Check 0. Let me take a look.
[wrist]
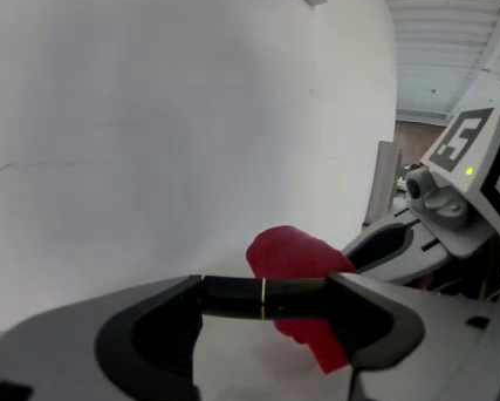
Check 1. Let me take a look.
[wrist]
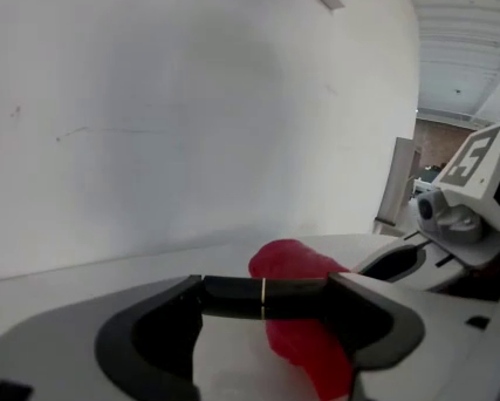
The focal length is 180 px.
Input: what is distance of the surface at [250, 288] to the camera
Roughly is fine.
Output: 4 in
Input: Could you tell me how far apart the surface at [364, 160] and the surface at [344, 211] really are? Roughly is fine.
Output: 9 in
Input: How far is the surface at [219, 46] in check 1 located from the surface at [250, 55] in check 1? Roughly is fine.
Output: 2 in
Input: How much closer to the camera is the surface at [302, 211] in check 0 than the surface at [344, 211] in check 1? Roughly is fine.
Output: 9 in
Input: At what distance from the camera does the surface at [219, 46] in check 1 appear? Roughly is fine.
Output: 8 in
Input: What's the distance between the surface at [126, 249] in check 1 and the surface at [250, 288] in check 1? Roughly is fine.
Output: 9 in
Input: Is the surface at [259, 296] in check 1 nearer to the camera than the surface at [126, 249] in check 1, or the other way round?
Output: the surface at [259, 296] in check 1
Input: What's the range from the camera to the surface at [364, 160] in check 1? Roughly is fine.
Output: 25 in
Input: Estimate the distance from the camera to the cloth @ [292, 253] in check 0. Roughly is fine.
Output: 6 in
